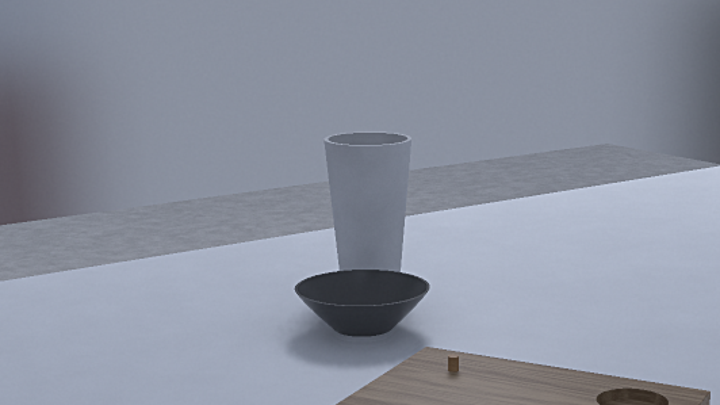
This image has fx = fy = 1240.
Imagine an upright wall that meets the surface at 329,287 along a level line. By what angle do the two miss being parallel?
41 deg

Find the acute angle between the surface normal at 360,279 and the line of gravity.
51 deg

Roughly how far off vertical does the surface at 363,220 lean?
5 deg

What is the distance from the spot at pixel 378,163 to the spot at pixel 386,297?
0.109 m

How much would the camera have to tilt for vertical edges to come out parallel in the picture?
12 deg

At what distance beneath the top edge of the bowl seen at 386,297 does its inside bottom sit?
0.023 m

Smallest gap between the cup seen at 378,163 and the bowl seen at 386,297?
0.053 m

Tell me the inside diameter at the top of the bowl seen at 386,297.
0.091 m

